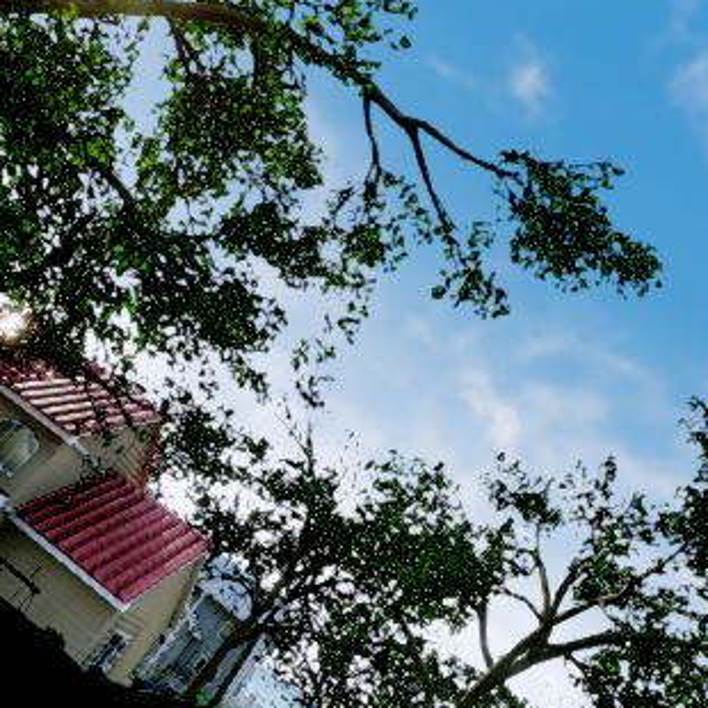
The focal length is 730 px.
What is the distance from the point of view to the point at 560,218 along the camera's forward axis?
2192 centimetres

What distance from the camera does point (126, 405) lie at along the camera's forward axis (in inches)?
1143

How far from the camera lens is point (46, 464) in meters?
25.3

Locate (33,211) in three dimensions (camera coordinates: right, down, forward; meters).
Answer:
(-6.74, -3.00, 15.48)

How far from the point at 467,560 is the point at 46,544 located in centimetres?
1497

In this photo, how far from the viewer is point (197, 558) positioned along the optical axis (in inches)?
1066

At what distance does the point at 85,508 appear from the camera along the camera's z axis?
86.8 feet

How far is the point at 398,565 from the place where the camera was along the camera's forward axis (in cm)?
1249

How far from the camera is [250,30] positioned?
2101 centimetres

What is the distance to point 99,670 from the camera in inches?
549

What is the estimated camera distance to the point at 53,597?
78.9 feet

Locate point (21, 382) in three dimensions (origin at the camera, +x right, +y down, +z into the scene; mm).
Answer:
(-12078, 1047, 26768)

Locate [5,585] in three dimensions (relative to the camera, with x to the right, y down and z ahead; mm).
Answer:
(-11471, 7654, 24237)
